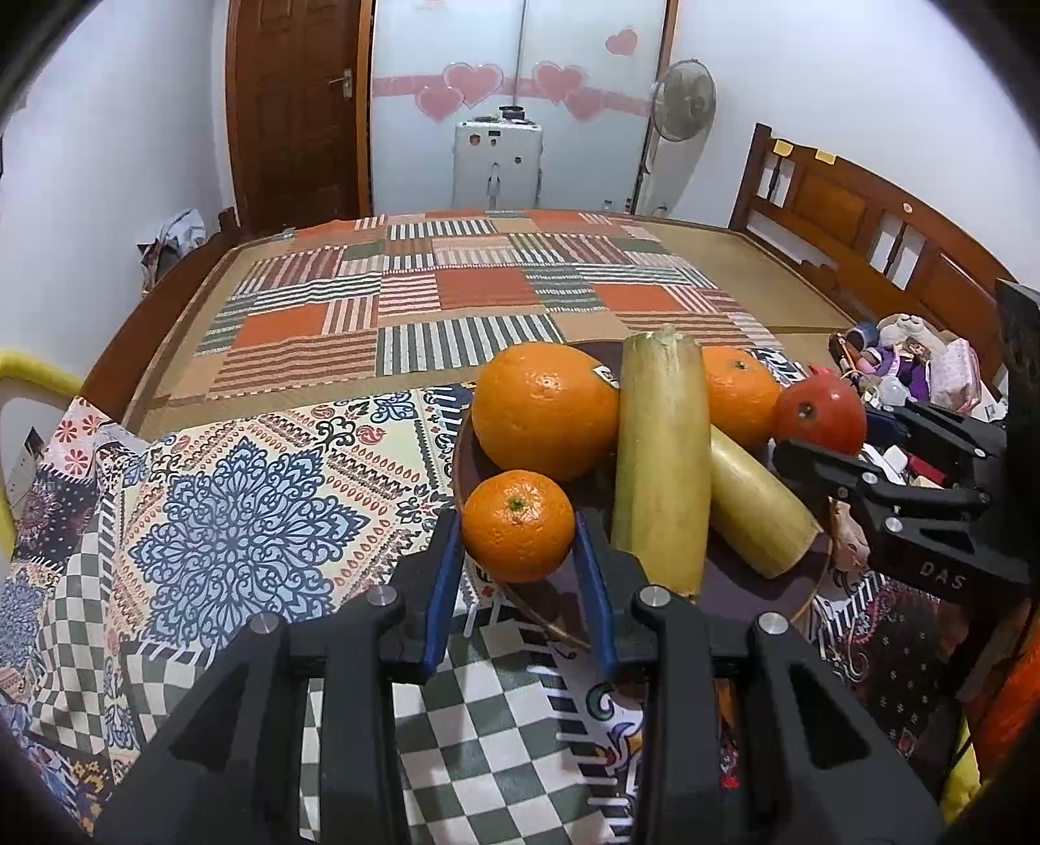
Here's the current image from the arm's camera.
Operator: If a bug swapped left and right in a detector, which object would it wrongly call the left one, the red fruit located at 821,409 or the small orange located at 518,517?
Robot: The red fruit.
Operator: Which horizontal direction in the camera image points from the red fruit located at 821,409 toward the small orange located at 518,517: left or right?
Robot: Left.
